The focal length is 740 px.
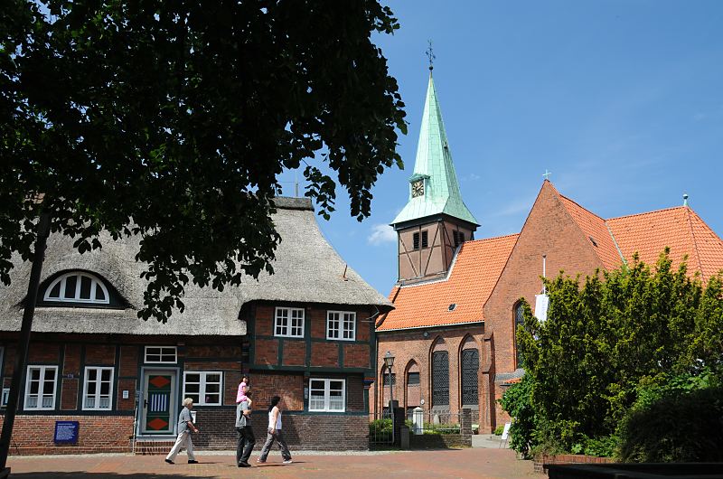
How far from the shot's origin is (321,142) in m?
9.25

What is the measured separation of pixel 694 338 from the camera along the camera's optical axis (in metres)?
15.1

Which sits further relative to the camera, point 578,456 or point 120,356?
point 120,356

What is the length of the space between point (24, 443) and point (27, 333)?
1150 cm

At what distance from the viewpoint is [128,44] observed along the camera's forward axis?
32.6 feet

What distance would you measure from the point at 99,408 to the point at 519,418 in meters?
12.4

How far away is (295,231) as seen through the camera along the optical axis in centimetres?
2812

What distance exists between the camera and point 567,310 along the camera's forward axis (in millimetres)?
16172

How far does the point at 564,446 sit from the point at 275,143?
1059 cm

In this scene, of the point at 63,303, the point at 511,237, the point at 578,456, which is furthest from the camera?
the point at 511,237

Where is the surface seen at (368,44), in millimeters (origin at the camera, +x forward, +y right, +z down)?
(7914, 72, -2078)

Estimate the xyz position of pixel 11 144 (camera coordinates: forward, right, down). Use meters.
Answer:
(11.17, -5.28, -1.44)

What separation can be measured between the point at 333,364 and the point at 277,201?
25.0 ft

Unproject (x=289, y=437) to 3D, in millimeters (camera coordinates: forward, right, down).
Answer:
(23656, -2292, 6328)

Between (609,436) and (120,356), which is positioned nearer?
(609,436)

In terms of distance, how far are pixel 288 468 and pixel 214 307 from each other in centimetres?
857

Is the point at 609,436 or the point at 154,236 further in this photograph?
the point at 609,436

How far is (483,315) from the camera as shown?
41656 mm

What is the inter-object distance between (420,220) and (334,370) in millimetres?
29870

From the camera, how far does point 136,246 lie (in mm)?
25500

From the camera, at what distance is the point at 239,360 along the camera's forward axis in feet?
78.2

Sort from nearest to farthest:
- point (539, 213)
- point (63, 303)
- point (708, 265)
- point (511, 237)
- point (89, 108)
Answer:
1. point (89, 108)
2. point (63, 303)
3. point (708, 265)
4. point (539, 213)
5. point (511, 237)

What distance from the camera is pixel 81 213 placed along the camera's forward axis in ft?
40.4
